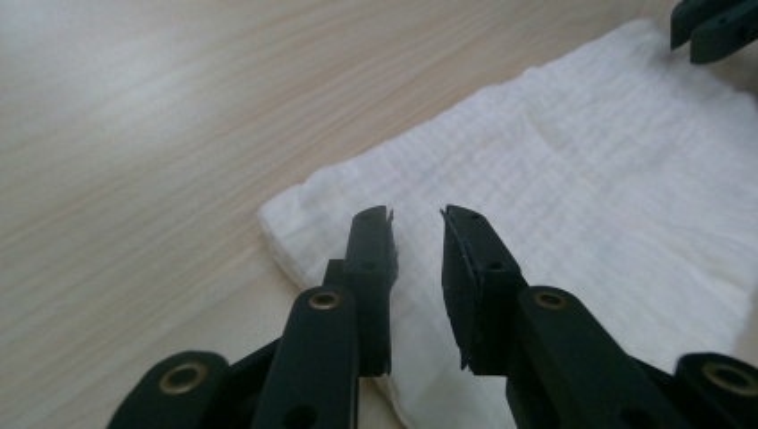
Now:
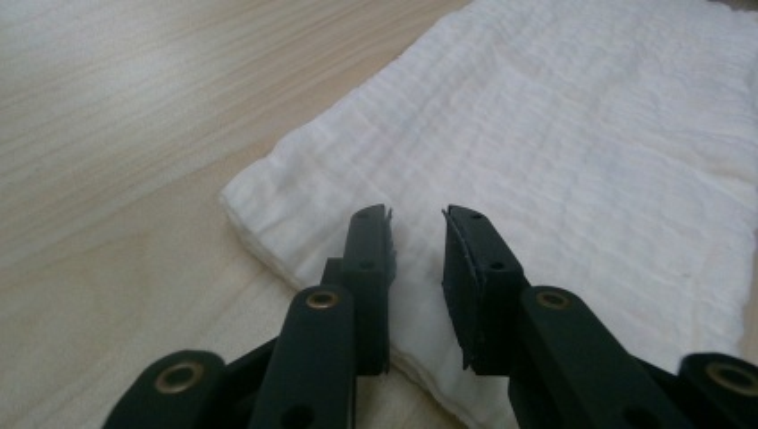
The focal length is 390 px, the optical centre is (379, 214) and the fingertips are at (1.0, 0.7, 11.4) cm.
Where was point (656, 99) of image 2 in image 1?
[672, 194]
